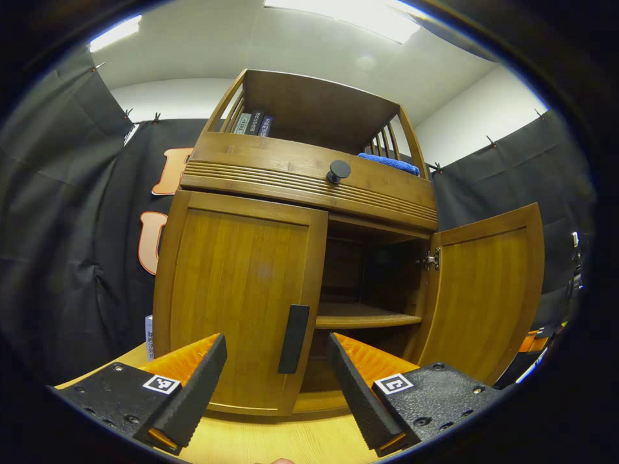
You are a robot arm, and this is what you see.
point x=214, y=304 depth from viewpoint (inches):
11.5
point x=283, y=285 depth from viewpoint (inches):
13.0
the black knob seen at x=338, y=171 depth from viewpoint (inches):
14.0
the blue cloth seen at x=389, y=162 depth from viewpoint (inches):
18.6
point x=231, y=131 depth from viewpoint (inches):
21.9
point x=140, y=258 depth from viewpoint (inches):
28.1
